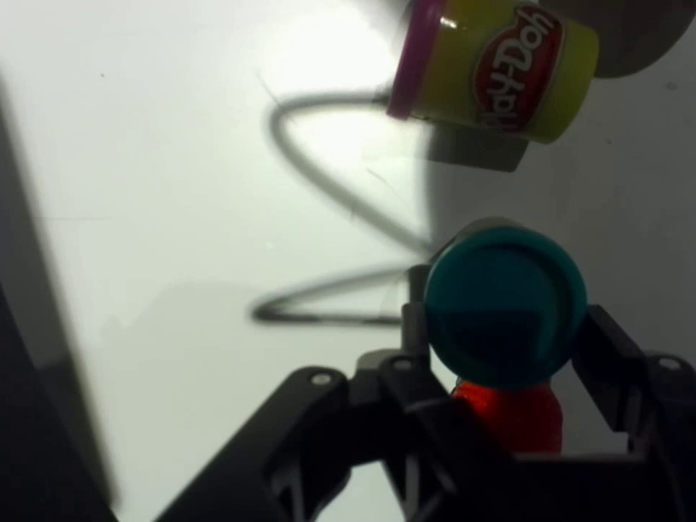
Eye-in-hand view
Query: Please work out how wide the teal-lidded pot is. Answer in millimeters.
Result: About 48mm.
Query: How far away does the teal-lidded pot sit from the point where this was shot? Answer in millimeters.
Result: It's 161mm away.
